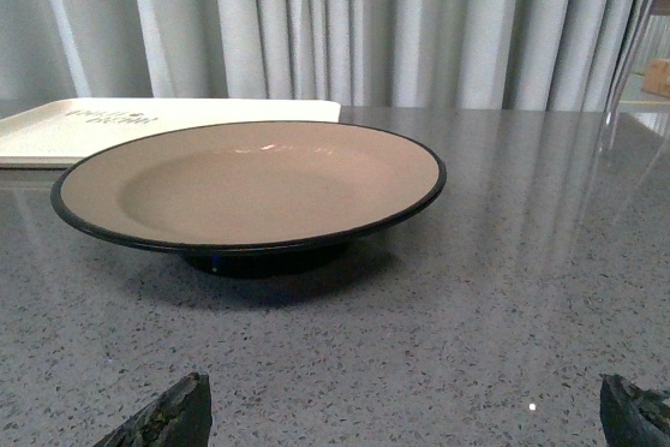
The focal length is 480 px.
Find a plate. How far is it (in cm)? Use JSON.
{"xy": [256, 188], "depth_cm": 34.1}
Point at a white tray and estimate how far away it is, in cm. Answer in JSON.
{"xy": [57, 133], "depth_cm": 54.2}
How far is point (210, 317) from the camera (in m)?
0.234
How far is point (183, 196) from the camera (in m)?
0.323
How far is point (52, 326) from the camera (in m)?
0.226
